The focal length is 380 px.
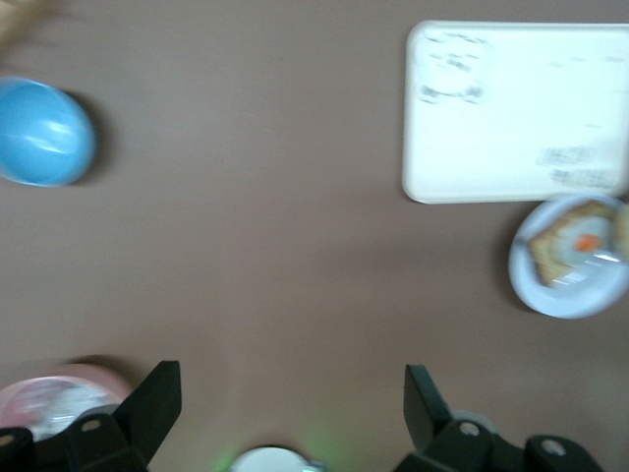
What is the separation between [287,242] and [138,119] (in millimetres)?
287

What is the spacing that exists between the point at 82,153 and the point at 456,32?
563 millimetres

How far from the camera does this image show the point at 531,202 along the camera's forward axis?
2.107ft

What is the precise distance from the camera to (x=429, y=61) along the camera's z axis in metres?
0.570

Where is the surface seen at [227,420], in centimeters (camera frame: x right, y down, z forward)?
(-16.1, 32.2, 67.9)

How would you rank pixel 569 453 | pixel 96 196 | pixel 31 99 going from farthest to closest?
pixel 96 196 → pixel 31 99 → pixel 569 453

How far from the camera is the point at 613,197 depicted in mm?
653

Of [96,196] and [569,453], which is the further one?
[96,196]

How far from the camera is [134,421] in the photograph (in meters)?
0.116

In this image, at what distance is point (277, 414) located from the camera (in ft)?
2.249

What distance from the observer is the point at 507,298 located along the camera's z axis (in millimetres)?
680

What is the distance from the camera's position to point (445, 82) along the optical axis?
580 mm

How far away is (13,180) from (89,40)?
0.762 feet

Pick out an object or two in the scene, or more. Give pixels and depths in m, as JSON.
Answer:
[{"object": "blue bowl", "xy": [41, 133], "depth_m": 0.533}, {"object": "plate", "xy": [564, 285], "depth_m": 0.661}, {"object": "tray", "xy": [516, 114], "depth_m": 0.603}]

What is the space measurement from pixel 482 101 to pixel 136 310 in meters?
0.645

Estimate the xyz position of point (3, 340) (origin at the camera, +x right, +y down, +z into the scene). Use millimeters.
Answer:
(-505, 161, 608)

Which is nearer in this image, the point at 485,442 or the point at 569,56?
the point at 485,442

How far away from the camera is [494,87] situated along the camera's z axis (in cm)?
58.9
